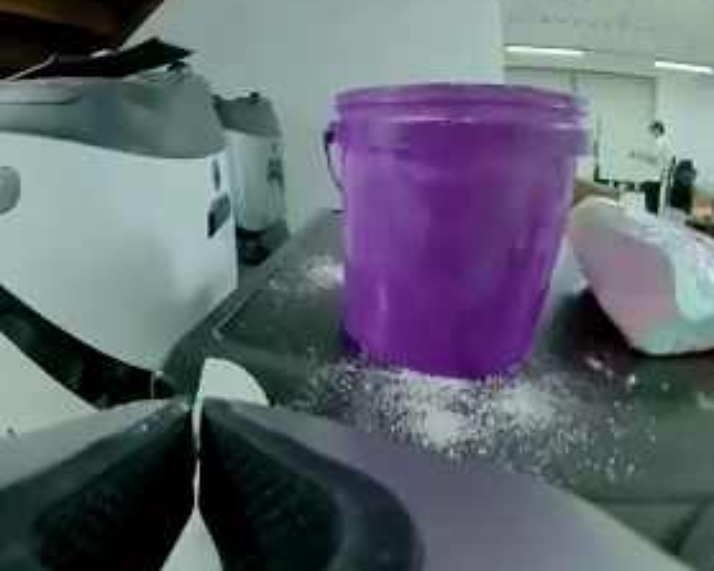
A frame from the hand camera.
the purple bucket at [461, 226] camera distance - 0.217 m
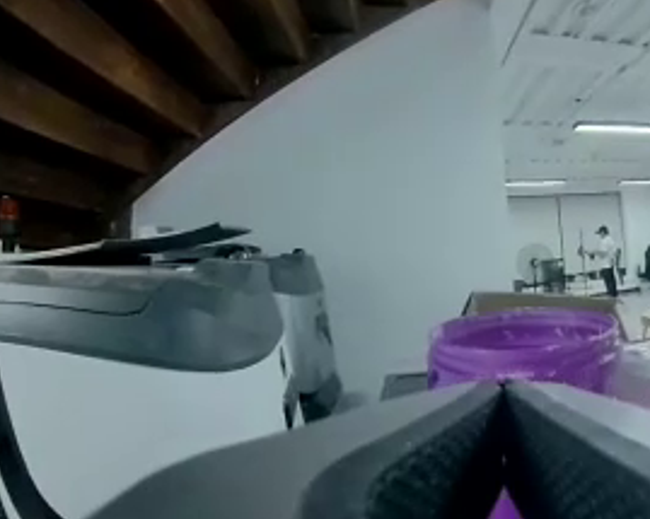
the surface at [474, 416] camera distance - 0.093 m
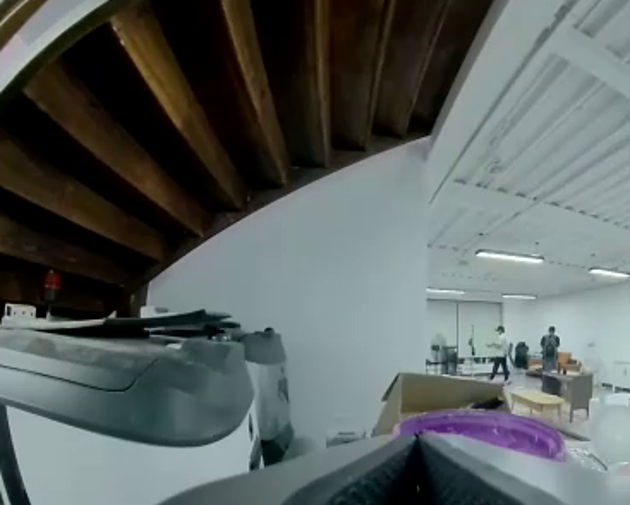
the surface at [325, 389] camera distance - 1.356 m
